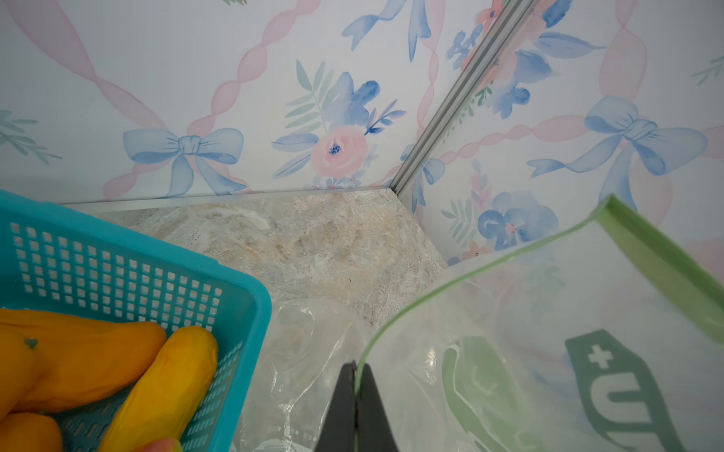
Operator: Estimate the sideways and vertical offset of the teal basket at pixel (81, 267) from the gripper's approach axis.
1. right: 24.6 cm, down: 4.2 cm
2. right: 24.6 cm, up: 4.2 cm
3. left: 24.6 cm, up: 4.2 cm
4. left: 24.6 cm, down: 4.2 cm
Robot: 4
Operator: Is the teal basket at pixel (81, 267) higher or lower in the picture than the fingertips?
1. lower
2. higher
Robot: 2
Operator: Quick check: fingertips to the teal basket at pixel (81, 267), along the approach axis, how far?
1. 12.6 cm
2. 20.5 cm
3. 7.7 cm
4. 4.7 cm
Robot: 1
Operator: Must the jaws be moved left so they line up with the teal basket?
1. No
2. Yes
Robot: 2
